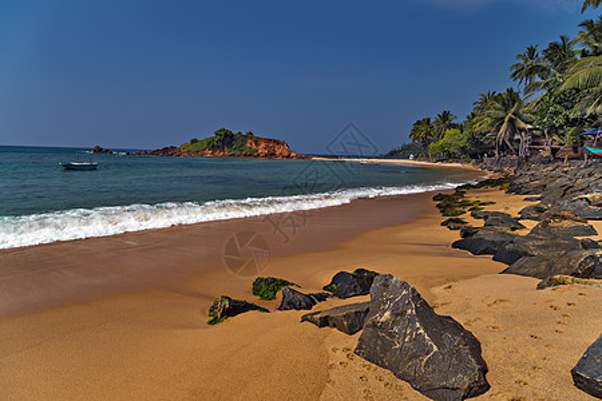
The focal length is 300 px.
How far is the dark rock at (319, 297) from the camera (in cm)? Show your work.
Edges: (308, 296), (332, 295)
Physical span ≈ 36.6 cm
Apparent span = √((332 − 308)² + (296 − 295)²) = 24 px
Depth = focal length × physical span ÷ apparent span = 300 × 36.6 ÷ 24 = 457.5 cm
